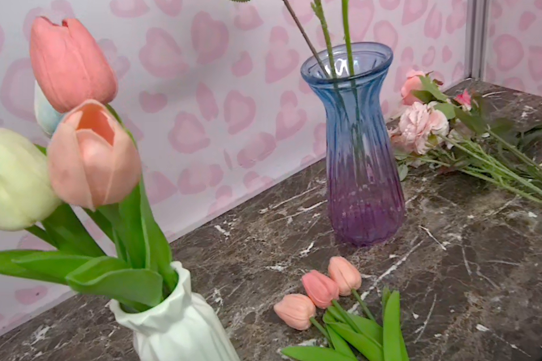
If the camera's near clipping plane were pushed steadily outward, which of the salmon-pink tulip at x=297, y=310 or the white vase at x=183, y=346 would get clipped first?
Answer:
The white vase
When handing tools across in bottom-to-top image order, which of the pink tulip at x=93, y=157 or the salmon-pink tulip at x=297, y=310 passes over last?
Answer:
The pink tulip
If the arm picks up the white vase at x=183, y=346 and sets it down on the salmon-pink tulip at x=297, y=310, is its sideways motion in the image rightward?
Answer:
Yes
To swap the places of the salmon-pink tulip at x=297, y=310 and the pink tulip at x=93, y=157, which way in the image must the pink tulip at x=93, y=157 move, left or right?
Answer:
Right
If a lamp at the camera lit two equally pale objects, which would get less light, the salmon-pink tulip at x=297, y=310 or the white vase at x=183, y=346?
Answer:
The salmon-pink tulip
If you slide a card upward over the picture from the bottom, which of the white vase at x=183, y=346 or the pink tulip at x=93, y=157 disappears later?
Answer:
The pink tulip
